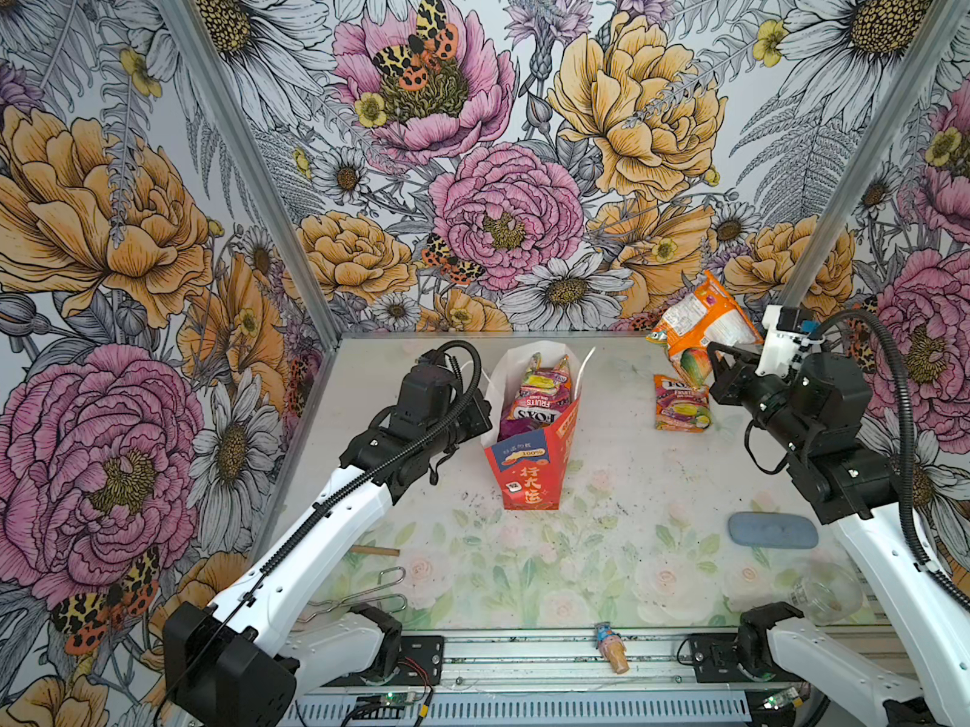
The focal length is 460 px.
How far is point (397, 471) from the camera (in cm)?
52.1
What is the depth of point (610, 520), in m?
0.914
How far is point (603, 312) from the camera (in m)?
1.229
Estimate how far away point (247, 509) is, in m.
0.908
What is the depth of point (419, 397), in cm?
56.3
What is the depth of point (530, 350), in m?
0.859
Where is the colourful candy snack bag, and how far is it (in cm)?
(544, 393), 85.7 cm
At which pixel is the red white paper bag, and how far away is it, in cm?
(530, 469), 81.5 cm
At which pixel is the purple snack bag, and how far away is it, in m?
(507, 426), 0.896 m
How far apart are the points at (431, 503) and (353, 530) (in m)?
0.465
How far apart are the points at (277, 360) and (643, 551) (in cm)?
87.3
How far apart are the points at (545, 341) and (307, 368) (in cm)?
66.2
